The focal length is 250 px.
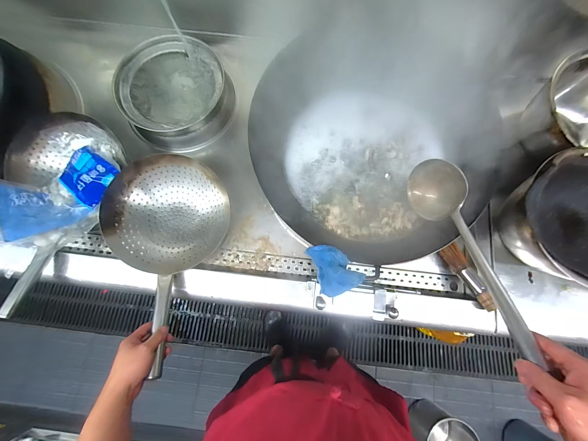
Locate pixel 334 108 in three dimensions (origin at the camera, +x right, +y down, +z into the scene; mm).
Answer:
(110, -302, 673)

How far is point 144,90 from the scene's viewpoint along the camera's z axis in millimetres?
716

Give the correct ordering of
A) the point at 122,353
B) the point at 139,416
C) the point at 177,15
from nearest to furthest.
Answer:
the point at 122,353 < the point at 177,15 < the point at 139,416

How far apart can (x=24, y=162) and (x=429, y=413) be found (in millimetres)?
1879

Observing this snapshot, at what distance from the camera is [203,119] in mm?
680

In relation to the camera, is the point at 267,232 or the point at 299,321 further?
the point at 299,321

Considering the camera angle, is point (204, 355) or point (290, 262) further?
point (204, 355)

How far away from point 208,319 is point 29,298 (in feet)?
2.851

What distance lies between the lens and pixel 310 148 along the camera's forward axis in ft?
2.018

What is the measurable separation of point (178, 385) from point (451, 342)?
4.607 ft

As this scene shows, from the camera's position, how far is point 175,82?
2.334 feet

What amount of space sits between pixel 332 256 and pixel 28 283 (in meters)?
0.708

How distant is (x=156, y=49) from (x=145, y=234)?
0.546 meters

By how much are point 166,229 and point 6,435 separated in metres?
1.232

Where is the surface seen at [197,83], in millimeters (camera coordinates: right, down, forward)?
(-275, -391, 712)

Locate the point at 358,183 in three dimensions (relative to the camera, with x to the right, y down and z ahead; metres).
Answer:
(0.153, -0.089, 0.596)

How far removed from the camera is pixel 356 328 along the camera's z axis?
4.400 ft

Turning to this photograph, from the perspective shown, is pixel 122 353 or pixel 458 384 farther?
pixel 458 384

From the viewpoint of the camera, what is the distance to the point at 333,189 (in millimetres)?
596

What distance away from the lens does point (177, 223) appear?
0.690 meters

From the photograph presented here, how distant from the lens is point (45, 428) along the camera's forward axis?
3.623 feet

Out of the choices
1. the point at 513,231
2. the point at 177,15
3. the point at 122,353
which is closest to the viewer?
the point at 122,353

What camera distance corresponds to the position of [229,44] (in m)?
0.855
